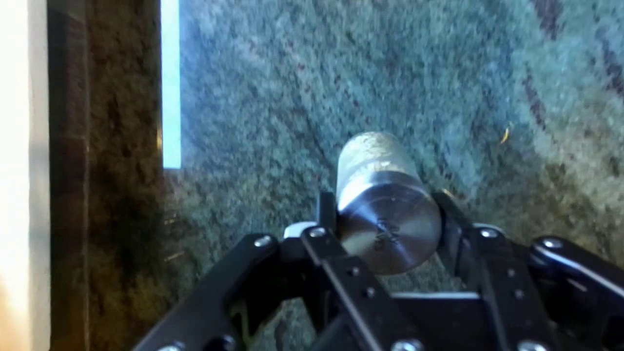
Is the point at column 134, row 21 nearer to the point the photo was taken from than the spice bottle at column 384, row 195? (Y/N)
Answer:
N
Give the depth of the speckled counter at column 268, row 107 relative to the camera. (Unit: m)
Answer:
The camera is 0.305 metres from the speckled counter at column 268, row 107.
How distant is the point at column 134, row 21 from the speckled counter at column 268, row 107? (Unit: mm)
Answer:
They're about 148 millimetres apart.
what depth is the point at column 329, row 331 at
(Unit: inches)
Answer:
Estimated at 3.3 inches.
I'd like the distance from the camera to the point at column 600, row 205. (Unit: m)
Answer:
The camera is 0.267 metres from the point at column 600, row 205.
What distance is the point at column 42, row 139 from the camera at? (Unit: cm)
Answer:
Estimated at 26.3 centimetres.
